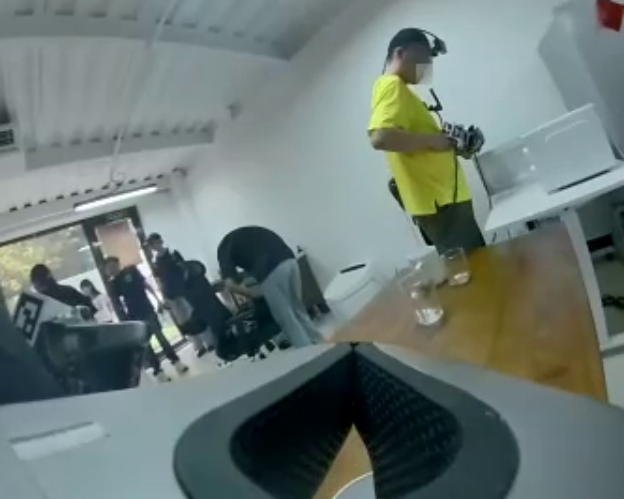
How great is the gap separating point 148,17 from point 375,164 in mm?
2193

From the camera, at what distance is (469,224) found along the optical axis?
3.545 feet

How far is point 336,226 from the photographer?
2.90 meters

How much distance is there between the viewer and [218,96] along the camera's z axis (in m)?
3.08

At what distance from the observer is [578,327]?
0.993 ft

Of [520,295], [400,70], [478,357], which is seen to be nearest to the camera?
[478,357]

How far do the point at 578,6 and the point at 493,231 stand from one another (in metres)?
1.22

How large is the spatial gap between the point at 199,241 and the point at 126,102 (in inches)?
113.02

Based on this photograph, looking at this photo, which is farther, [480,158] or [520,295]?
[480,158]

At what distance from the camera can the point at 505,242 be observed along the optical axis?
753mm

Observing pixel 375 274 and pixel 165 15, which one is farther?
pixel 375 274

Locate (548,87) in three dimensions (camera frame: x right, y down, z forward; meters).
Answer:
(1.519, -1.014, 1.252)

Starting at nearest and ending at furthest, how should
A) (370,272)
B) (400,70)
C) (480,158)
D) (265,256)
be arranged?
(400,70)
(480,158)
(265,256)
(370,272)

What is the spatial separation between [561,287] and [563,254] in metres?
0.15

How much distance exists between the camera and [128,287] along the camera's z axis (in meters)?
3.51

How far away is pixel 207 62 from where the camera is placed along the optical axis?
237.7 cm

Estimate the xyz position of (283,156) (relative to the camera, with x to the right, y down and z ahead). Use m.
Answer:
(-0.332, -1.031, 3.062)

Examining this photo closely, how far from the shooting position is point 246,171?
359.0 cm

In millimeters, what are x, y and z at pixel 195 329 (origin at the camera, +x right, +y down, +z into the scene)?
(-890, 620, 2138)

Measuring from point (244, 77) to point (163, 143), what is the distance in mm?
1411

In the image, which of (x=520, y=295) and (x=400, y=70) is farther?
(x=400, y=70)

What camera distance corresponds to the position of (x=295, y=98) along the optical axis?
2676 mm

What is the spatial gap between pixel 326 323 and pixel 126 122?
3016 mm
